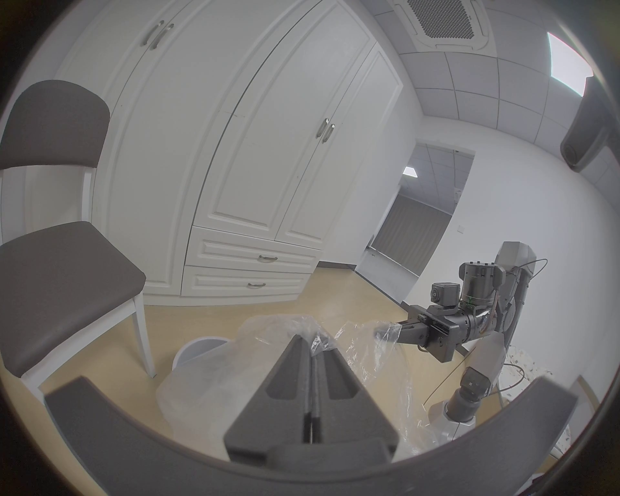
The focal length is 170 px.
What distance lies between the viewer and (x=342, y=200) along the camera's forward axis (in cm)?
100.7

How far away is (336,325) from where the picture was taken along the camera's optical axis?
117.3 centimetres

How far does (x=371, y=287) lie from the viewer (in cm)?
237.8

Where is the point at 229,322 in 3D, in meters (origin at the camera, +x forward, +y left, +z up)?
(0.773, 0.416, -0.384)

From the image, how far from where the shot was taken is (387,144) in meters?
1.815

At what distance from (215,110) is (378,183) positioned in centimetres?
213.2

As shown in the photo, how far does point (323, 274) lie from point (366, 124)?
159.2 cm

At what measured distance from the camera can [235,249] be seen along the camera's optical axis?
739 mm

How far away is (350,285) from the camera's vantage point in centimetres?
206.1

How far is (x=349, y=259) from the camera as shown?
2542mm

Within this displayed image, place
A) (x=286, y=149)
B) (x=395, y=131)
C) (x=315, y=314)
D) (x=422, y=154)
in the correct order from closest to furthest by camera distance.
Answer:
(x=286, y=149) → (x=315, y=314) → (x=395, y=131) → (x=422, y=154)

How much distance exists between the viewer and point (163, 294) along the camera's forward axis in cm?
60.3

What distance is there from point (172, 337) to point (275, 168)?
2.790 feet

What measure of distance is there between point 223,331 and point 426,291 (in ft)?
7.417

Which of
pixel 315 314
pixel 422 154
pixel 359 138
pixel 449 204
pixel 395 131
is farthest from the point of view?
pixel 449 204

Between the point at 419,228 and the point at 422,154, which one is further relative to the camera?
the point at 419,228

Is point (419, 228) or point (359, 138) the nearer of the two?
point (359, 138)

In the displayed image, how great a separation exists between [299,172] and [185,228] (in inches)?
21.56

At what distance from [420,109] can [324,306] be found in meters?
3.214

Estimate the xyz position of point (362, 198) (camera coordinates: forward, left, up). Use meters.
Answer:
(2.027, -0.674, 0.639)

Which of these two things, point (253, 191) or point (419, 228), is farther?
point (419, 228)

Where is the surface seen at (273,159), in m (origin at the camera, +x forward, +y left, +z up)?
(0.641, 0.150, 0.371)

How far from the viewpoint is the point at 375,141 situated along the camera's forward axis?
3.009 ft
